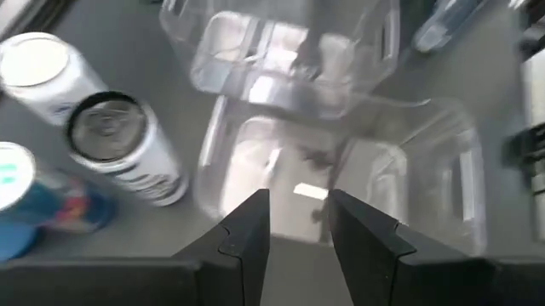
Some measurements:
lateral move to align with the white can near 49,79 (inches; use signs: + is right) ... -7.9
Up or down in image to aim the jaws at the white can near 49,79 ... up
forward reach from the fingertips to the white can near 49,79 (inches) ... 5.5
